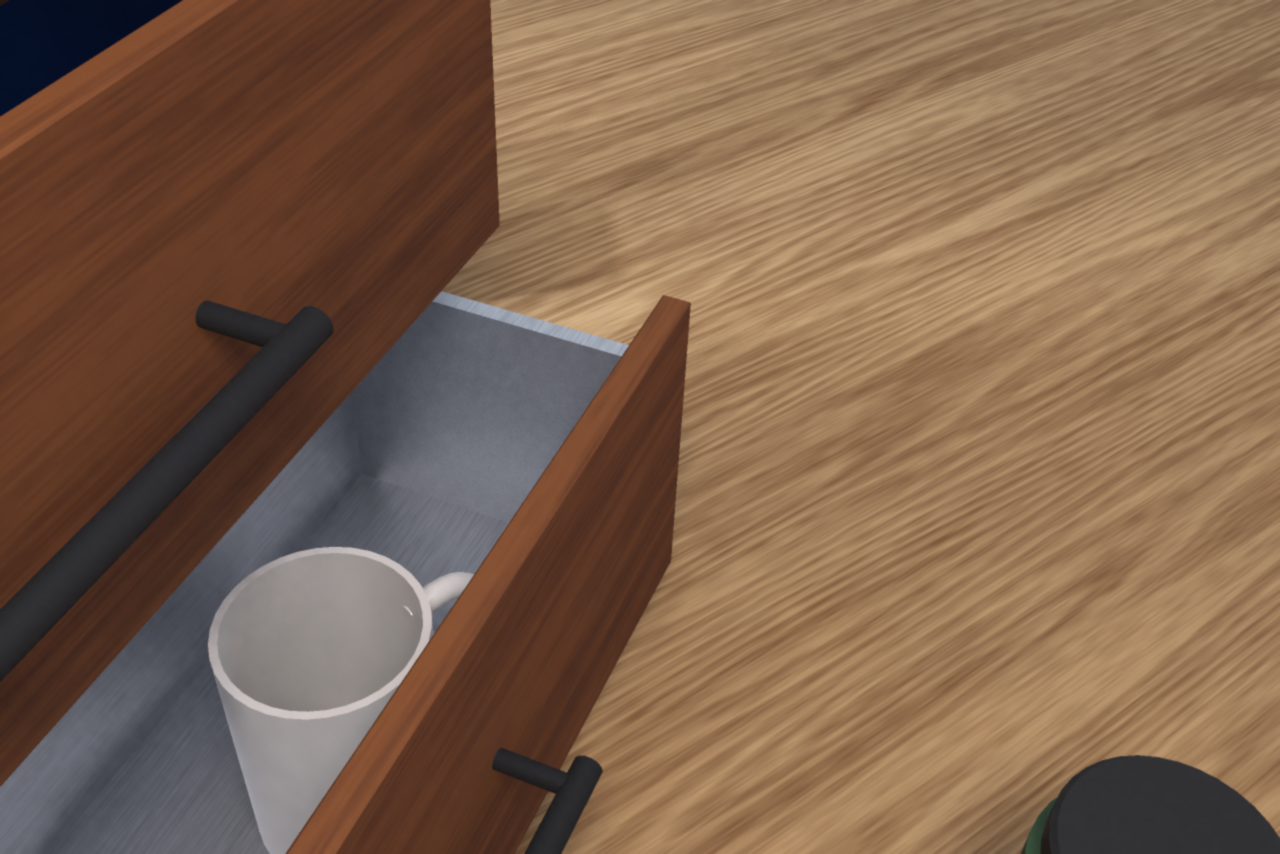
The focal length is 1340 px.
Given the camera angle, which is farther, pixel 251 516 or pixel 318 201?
pixel 251 516

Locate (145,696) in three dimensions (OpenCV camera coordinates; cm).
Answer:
(-20.1, 11.0, 54.4)

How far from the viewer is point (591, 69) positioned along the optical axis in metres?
1.014

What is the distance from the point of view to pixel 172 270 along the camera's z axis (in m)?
0.354

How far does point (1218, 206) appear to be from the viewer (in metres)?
0.903

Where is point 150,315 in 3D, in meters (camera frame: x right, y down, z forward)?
(-0.128, -0.029, 0.351)

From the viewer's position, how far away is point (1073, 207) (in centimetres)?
89.6

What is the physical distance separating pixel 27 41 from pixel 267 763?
280 mm

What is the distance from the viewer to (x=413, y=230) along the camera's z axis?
477mm

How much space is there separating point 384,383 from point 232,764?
18.1cm

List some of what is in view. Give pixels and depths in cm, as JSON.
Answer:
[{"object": "mug", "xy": [314, 661], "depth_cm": 52.5}]

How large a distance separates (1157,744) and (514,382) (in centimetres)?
32.1

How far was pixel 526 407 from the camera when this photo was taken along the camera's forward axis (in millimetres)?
594

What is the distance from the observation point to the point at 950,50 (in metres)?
1.059

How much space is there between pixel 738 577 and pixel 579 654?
0.137 metres

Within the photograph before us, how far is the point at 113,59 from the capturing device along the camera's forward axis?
0.320 m

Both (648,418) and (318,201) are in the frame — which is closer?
(318,201)
